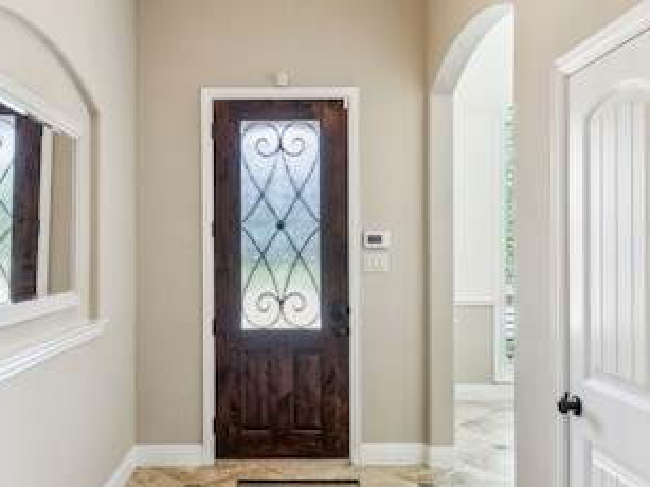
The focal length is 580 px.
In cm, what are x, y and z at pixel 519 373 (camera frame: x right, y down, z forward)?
(77, 53, 242)

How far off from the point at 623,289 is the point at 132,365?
286cm

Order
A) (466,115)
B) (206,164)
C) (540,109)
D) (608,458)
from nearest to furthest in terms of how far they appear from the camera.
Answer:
1. (608,458)
2. (540,109)
3. (206,164)
4. (466,115)

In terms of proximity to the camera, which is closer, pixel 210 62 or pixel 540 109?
pixel 540 109

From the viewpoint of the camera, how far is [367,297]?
3765mm

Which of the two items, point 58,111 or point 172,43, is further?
point 172,43

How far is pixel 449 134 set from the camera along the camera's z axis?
3.80 m

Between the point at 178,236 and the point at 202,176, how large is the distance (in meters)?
0.41

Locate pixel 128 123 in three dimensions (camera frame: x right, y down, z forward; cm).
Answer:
(-122, -73, 350)

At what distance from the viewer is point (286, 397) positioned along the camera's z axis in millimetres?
3746

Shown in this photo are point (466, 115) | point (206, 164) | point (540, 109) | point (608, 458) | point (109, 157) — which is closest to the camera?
point (608, 458)

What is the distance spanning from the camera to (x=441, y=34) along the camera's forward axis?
3.46 m

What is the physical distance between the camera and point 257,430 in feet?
12.3

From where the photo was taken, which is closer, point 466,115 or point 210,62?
point 210,62

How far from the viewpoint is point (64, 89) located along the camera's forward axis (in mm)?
2515

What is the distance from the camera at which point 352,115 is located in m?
3.75

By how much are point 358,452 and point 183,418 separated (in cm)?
114

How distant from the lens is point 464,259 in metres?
5.43

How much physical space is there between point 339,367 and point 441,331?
0.68 metres

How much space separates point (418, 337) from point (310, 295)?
0.75 metres

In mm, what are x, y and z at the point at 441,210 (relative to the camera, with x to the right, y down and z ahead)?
(714, -204, 3737)

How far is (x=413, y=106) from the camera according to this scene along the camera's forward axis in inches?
150

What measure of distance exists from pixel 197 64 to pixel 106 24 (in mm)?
744
